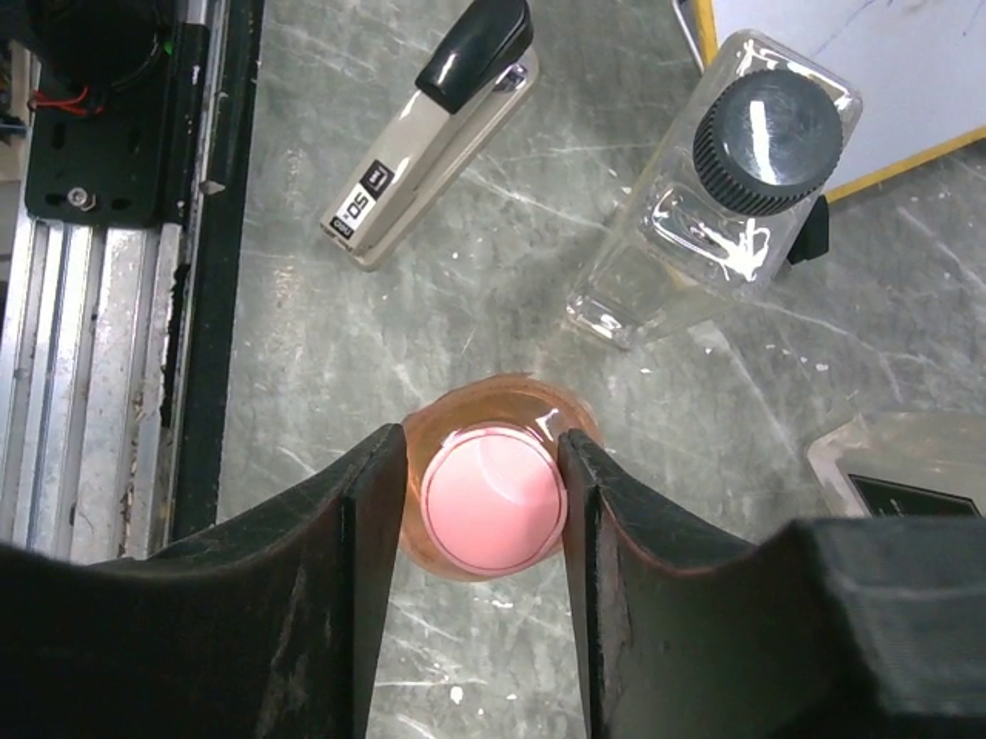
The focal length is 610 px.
(1) How far is it, along the gripper's heading, from the fingertips to the bottle at column 724, row 196 (cm)? Roughly is fine. Just the number.
Solution: 6
(2) Tell me the distance between the camera and the pink cap. (in cm) Roughly is fine. Just the number.
Solution: 12
(3) For the bottle at column 724, row 196, what's the left/right correction for the gripper (cm)? Roughly is fine.
Solution: right: 6
